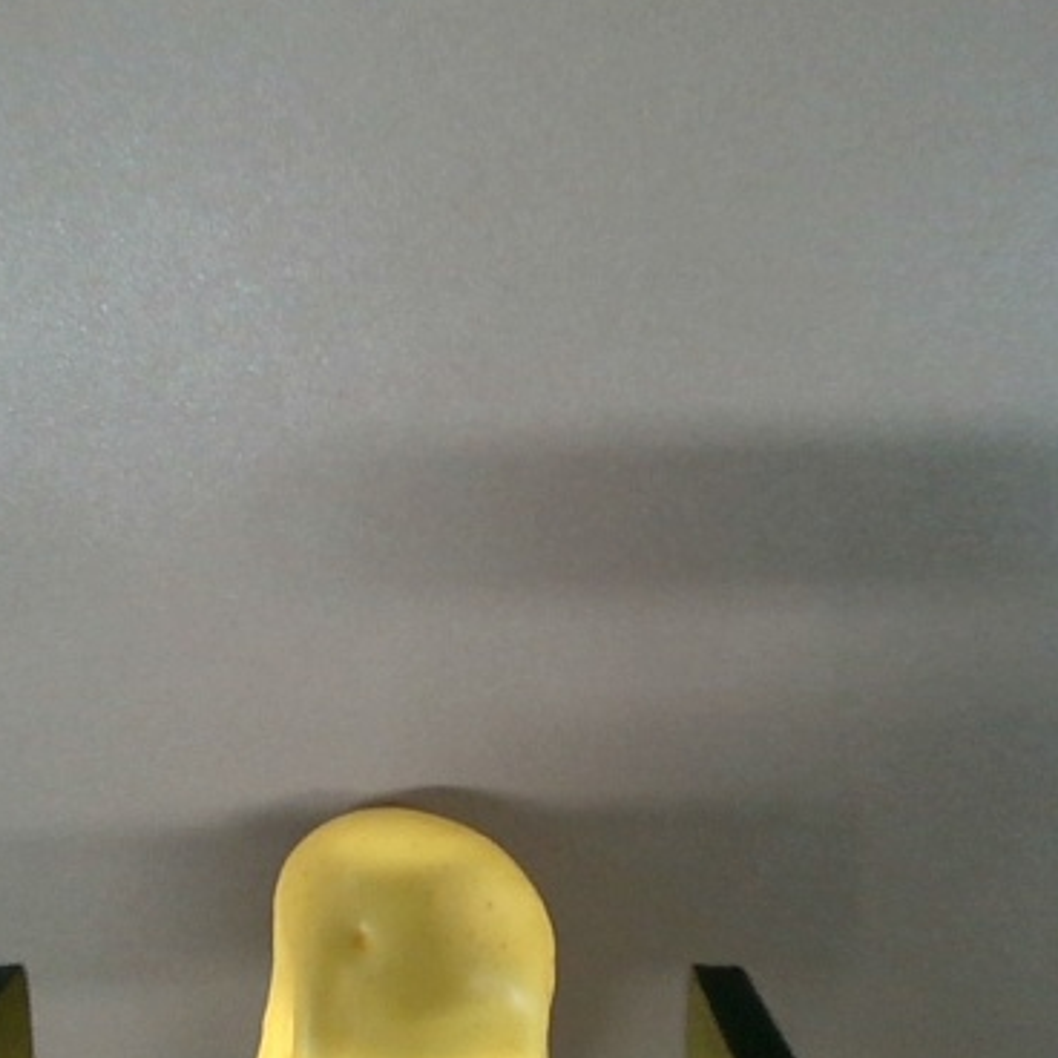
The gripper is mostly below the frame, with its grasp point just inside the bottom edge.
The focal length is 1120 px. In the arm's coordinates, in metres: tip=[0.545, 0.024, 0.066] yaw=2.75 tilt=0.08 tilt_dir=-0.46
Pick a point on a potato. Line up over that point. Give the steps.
Potato: at (398, 1047)
Where the gripper would land: (378, 985)
Gap right in the image ≈ 0.003 m
Gap up in the image ≈ -0.010 m
Image right, in the arm's axes = (cos(yaw), sin(yaw)) = (cos(2.75), sin(2.75)) = (-0.924, 0.382)
Image up, in the arm's axes = (-sin(yaw), cos(yaw)) = (-0.382, -0.924)
Move = gap right × image right + gap up × image up = 0.003 × (-0.924, 0.382) + (-0.010) × (-0.382, -0.924) = (0.001, 0.010) m
Goal = tip + move = (0.545, 0.024) + (0.001, 0.010) = (0.546, 0.034) m
Length of the move = √(0.001² + 0.010²) = 0.010 m
Already lined up (within 0.02 m)? 0.010 < 0.02, so yes
